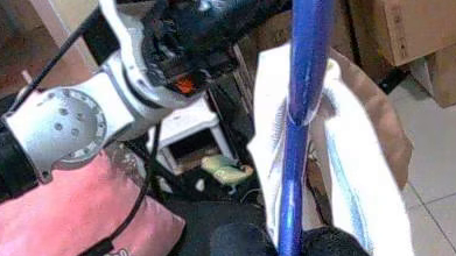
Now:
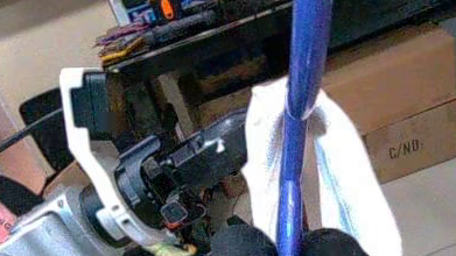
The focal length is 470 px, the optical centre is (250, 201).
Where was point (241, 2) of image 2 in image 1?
out of view
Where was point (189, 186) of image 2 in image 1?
moved
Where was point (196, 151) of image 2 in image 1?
moved
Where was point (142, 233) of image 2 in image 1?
moved
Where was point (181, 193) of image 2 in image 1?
moved
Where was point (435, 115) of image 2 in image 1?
out of view
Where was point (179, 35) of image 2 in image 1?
out of view
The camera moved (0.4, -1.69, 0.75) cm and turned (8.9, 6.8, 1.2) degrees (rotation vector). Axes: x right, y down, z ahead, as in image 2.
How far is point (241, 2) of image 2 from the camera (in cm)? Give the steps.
Same point in image 1: out of view, so can't triangulate
Depth ≈ 132.4 cm
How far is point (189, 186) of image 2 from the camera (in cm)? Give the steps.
Same point in image 1: it moved, so can't triangulate
Depth ≈ 31.6 cm
